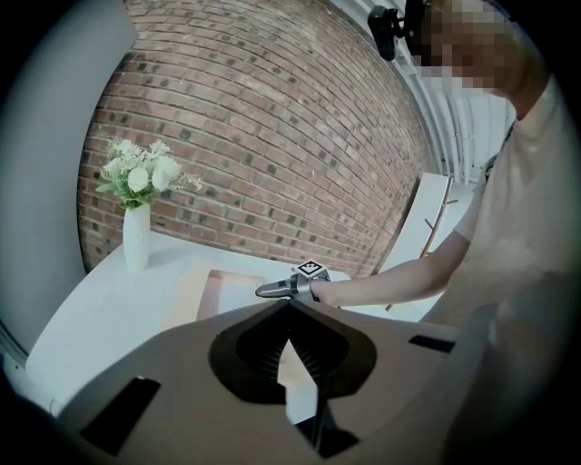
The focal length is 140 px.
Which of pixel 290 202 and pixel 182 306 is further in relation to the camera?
pixel 290 202

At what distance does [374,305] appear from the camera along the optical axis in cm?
63.1

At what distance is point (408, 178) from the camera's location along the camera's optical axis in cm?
99.4

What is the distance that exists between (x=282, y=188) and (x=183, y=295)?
53.7 cm

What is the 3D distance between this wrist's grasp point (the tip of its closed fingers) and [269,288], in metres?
0.242

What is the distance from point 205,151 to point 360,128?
0.821 m

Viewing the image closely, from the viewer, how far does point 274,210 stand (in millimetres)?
631

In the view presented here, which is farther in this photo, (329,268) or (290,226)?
(329,268)

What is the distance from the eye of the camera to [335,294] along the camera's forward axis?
284mm

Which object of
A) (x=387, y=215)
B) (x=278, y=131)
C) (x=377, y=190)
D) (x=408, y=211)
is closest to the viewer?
(x=278, y=131)

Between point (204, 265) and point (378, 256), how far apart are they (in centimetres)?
142.7

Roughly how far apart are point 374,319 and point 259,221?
59.7cm

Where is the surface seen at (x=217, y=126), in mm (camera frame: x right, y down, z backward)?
(-264, -399, -411)

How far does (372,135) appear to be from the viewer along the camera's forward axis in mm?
680

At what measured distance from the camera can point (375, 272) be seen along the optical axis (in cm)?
132.1

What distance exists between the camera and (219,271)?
1.228 feet

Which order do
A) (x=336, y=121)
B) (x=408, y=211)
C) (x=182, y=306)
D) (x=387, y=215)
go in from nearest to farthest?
1. (x=182, y=306)
2. (x=336, y=121)
3. (x=387, y=215)
4. (x=408, y=211)

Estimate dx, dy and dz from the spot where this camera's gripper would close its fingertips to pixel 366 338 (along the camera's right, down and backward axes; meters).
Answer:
(0.027, -0.006, 0.063)

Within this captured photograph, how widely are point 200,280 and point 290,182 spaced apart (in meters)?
0.524

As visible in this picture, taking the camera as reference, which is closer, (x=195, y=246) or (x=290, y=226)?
(x=195, y=246)

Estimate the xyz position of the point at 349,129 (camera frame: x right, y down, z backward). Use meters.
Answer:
(0.343, -0.562, -0.611)

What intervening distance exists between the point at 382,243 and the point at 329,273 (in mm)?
716

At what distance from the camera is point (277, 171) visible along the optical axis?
56.8cm

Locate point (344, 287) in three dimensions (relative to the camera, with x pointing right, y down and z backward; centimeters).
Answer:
(12.8, 12.5, -28.3)

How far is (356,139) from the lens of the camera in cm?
64.9

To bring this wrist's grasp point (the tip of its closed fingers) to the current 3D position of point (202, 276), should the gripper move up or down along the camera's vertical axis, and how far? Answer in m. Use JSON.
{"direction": "down", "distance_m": 0.061}

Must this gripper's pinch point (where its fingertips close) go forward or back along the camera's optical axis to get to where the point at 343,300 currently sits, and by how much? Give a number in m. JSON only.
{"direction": "forward", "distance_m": 0.167}
